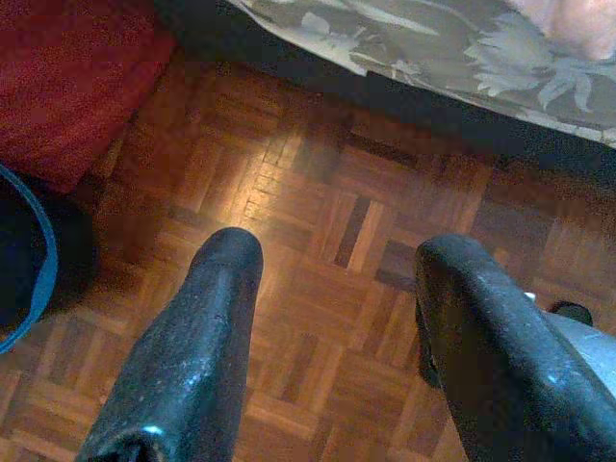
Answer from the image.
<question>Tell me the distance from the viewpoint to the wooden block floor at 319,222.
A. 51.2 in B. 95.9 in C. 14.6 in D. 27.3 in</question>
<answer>D.</answer>
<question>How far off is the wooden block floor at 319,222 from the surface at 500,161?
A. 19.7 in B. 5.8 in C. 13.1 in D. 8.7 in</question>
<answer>C.</answer>
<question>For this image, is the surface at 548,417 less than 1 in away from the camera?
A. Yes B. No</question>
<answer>B.</answer>
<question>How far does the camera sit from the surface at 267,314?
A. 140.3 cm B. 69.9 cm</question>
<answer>B.</answer>
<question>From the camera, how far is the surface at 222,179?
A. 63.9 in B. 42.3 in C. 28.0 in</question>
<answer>C.</answer>
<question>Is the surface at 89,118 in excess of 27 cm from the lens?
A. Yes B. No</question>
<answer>A.</answer>
